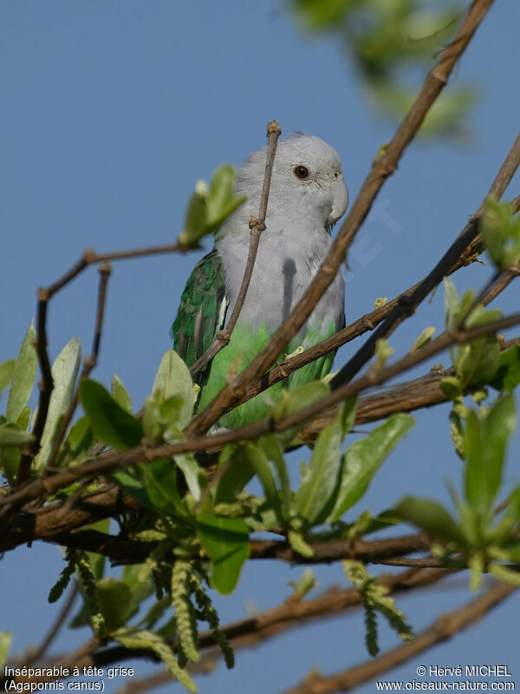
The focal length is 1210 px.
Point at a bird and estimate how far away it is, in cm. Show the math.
Pixel: (272, 273)
Edges: (220, 427), (314, 135)
Apparent span = √((314 − 220)² + (427 − 135)²) = 307 px
Real span ≈ 9.6 cm
Distance from the camera = focal length × real span / apparent span = 1210 × 9.6 / 307 = 37.8 cm
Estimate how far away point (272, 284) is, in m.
0.362
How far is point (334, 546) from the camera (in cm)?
20.4
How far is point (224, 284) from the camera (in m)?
0.377
